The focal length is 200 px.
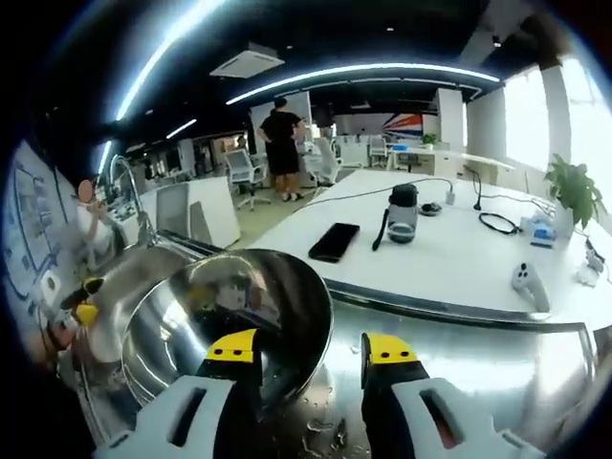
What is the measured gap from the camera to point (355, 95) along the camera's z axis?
13.632 ft

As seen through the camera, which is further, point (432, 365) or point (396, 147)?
point (396, 147)

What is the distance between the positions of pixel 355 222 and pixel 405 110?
17.027 feet

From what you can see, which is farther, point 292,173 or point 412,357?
point 292,173

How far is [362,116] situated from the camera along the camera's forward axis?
4.53m

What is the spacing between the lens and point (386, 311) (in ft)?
0.77

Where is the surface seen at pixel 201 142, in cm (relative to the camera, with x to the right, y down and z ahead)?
(-315.5, -257.4, 455.6)

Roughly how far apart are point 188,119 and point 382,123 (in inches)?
198.22

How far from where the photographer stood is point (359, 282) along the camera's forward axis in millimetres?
355

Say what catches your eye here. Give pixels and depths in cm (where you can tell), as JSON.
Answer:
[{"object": "potted plant", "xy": [574, 186]}, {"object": "bowl", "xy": [210, 325], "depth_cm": 17.7}, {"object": "jar", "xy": [403, 212], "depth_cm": 42.2}, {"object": "white table", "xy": [449, 258], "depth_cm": 37.5}, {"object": "person", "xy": [280, 139], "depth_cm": 278.2}, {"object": "black phone", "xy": [334, 241], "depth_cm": 47.8}]

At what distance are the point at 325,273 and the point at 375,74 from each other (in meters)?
4.41

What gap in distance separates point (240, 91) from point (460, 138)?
5.07m

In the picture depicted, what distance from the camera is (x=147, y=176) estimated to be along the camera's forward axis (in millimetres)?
3954

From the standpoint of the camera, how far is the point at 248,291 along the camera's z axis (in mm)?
196

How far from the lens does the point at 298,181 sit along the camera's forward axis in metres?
3.24

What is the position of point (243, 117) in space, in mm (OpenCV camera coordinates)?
(-1883, -3120, 4436)

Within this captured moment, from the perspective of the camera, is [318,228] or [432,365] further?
[318,228]

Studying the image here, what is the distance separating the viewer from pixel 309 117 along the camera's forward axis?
3.65 meters
